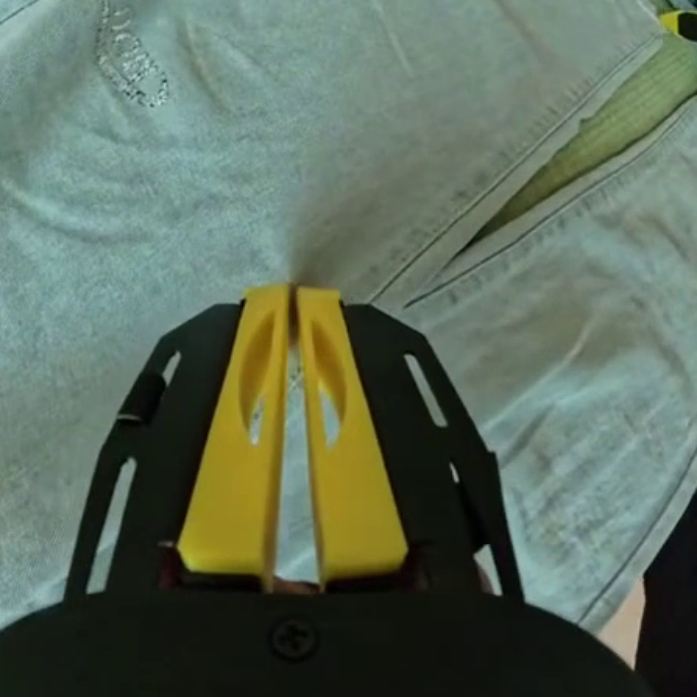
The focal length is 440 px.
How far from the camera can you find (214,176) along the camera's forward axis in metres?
0.24

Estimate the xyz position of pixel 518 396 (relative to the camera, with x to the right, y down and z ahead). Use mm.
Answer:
(124, 36, 309)

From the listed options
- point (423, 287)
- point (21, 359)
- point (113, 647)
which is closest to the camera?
point (113, 647)

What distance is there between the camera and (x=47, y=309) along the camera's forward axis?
0.678 feet

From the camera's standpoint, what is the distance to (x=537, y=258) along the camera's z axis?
12.77 inches

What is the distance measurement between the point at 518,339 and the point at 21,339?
327mm

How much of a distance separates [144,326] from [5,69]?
198 millimetres

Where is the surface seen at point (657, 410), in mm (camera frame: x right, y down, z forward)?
(300, 65, 370)

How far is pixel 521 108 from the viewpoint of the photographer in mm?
323

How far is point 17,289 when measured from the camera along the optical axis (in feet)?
0.66

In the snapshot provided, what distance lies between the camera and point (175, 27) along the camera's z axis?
0.23 metres

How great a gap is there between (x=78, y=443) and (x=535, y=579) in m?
0.35

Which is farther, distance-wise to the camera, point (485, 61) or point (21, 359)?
point (485, 61)

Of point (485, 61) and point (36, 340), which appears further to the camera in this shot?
point (485, 61)

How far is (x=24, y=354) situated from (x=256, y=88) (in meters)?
0.22

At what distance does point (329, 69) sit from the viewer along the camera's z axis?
261mm

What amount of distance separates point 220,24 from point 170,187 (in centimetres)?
12.7

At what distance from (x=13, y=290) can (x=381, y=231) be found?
0.743 feet

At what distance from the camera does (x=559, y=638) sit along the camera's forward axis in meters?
0.05

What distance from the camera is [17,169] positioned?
19.7cm

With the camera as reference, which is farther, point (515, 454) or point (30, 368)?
point (515, 454)

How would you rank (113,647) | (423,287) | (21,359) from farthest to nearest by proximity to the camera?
(423,287) → (21,359) → (113,647)

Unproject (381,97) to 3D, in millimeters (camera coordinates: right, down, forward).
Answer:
(27, -172, 273)
